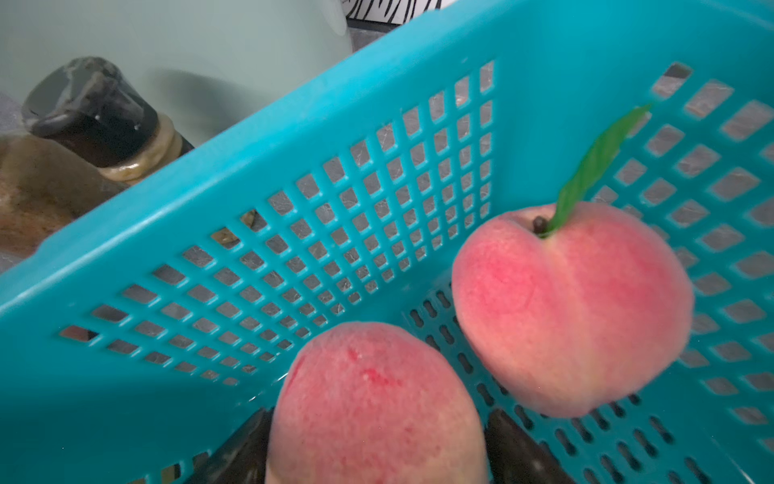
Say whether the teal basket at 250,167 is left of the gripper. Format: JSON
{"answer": true}

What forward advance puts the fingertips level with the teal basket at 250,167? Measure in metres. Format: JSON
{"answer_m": 0.018}

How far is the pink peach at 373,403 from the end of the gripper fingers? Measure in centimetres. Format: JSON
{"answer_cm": 2.5}

